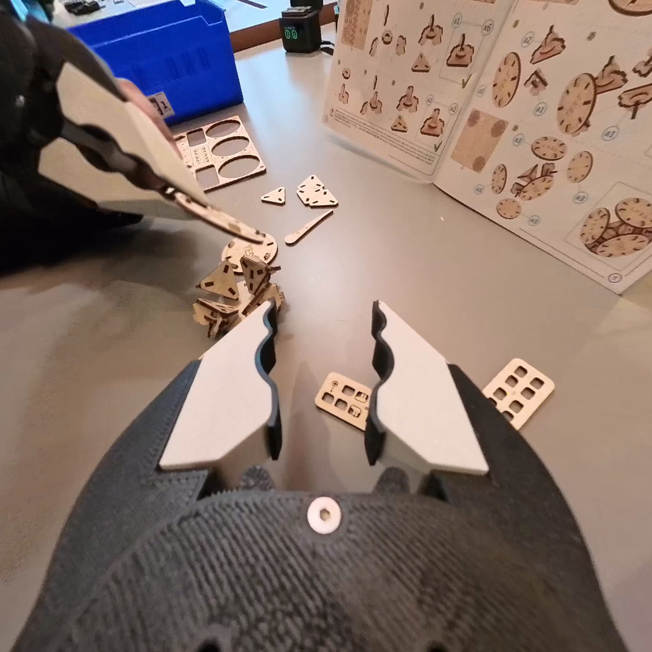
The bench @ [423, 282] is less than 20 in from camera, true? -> Yes
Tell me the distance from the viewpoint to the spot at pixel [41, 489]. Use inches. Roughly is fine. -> 7 in
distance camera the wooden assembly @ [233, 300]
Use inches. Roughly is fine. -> 8 in
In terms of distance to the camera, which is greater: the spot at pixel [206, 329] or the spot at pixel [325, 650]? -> The spot at pixel [206, 329]
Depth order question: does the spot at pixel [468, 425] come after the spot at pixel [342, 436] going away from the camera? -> No
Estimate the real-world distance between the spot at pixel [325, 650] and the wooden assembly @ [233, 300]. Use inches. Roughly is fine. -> 8 in
